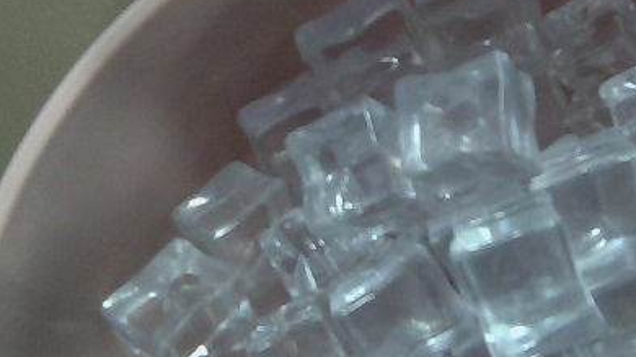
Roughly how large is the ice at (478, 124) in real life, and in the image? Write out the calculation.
Real size ~ 2.8 cm
Edge pixels: (402, 148), (533, 108)
Size in the image = sqrt((533 - 402)**2 + (148 - 108)**2) = 137 px
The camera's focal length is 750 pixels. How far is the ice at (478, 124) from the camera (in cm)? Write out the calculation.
Distance from the camera = focal length * real size / size in the image = 750 * 2.8 / 137 = 15.3 cm
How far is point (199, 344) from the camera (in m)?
0.17
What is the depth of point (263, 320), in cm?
17.2
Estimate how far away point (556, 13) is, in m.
0.16
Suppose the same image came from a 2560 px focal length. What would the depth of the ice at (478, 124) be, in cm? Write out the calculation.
Distance from the camera = focal length * real size / size in the image = 2560 * 2.8 / 137 = 52.3 cm
